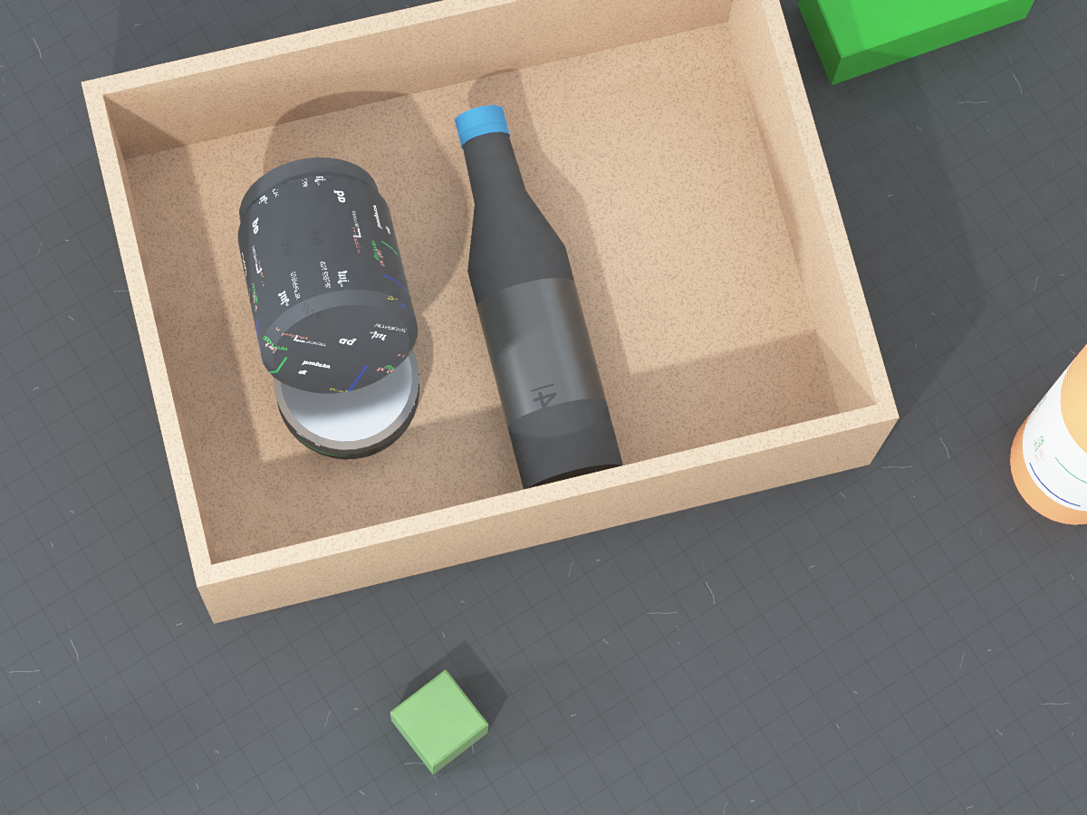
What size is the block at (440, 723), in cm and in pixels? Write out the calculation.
Actual span ~ 4.3 cm
Edges: (416, 691), (462, 752)
Span in pixels = sqrt((462 - 416)**2 + (752 - 691)**2) = 76 px
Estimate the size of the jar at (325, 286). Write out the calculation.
Actual span ~ 13.6 cm
Edges: (295, 160), (351, 390)
Span in pixels = sqrt((351 - 295)**2 + (390 - 160)**2) = 237 px
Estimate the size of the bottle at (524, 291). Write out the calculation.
Actual span ~ 23.4 cm
Edges: (477, 108), (573, 476)
Span in pixels = sqrt((573 - 477)**2 + (476 - 108)**2) = 380 px
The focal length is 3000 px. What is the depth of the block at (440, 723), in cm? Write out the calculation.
Depth = focal length * actual span / span in pixels = 3000 * 4.3 / 76 = 169.7 cm
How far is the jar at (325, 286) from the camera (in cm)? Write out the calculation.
Depth = focal length * actual span / span in pixels = 3000 * 13.6 / 237 = 172.2 cm
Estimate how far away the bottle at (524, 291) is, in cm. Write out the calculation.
Depth = focal length * actual span / span in pixels = 3000 * 23.4 / 380 = 184.7 cm
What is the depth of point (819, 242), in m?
1.73
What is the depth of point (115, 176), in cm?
169.5
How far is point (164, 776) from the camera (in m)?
1.74
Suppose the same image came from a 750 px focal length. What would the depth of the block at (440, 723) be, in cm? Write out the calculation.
Depth = focal length * actual span / span in pixels = 750 * 4.3 / 76 = 42.4 cm
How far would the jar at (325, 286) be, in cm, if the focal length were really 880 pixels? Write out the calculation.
Depth = focal length * actual span / span in pixels = 880 * 13.6 / 237 = 50.5 cm
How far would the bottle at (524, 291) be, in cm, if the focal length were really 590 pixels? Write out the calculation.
Depth = focal length * actual span / span in pixels = 590 * 23.4 / 380 = 36.3 cm
